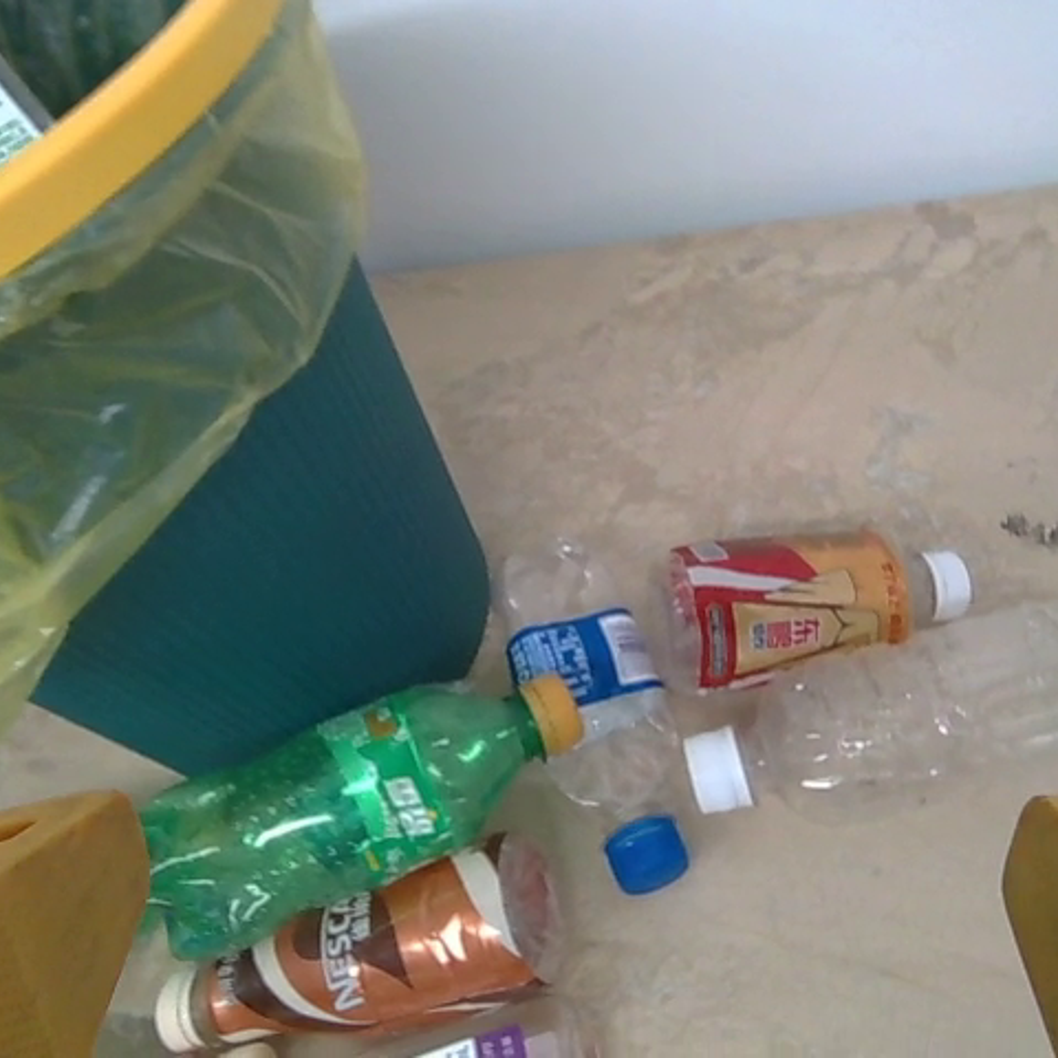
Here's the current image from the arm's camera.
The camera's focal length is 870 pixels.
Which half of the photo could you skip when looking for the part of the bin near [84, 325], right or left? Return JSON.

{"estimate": "right"}

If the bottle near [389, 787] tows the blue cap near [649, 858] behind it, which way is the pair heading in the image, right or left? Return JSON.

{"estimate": "left"}

